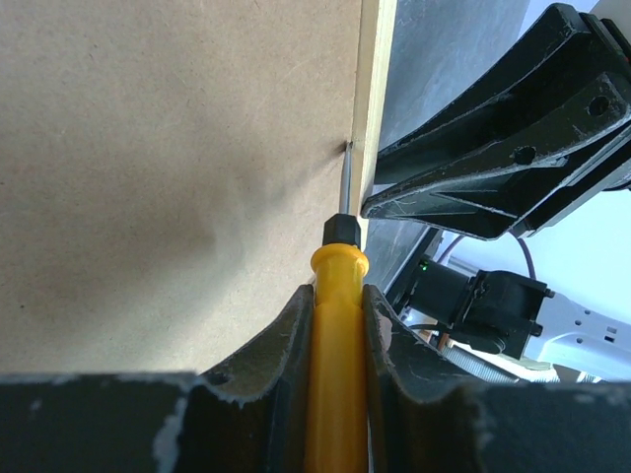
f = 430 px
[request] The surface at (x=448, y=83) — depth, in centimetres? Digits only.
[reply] 32.6
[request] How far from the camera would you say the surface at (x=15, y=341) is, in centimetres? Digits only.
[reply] 8.8
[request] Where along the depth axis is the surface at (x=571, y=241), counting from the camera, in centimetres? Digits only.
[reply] 68.2
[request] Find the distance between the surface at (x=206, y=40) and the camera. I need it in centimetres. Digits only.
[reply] 9.8
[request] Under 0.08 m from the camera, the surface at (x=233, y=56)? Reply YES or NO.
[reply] NO
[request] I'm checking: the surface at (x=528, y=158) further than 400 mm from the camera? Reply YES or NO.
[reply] NO
